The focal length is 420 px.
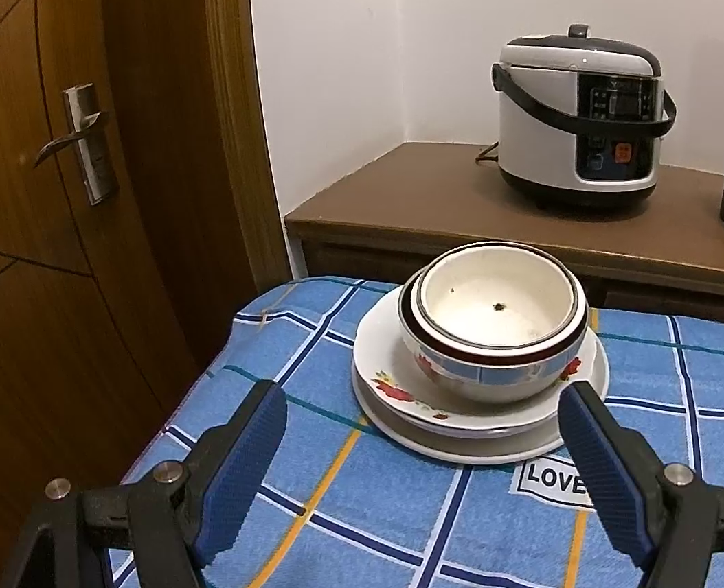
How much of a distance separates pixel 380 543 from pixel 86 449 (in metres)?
0.49

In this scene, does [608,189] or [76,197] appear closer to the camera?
[608,189]

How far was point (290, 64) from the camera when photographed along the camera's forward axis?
17.66 inches

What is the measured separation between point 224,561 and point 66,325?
0.40 metres

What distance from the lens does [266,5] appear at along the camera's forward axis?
1.253ft

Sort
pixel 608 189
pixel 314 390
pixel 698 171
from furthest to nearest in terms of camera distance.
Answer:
pixel 698 171
pixel 608 189
pixel 314 390

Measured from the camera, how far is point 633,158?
0.37 m

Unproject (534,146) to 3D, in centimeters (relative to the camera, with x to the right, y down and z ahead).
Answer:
(18.3, -15.9, 40.6)

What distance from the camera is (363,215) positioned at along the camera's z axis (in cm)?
48.9

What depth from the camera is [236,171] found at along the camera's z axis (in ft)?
1.37

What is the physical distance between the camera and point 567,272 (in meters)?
0.26

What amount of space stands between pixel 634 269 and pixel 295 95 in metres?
0.43

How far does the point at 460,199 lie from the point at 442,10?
41.0 centimetres

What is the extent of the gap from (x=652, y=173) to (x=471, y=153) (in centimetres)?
34.8

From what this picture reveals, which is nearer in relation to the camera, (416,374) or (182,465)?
(182,465)

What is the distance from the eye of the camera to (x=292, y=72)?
0.46 meters

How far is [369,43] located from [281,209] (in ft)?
1.09

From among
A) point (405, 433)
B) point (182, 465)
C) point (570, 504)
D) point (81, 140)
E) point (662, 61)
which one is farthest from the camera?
point (662, 61)

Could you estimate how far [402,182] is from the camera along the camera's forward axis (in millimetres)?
574

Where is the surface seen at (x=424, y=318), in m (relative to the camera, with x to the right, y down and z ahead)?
(0.038, 0.015, 0.255)

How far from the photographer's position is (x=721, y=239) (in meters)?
0.34

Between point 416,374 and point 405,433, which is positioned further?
point 416,374

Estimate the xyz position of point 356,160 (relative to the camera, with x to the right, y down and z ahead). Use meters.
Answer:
(-0.011, -0.210, 0.644)
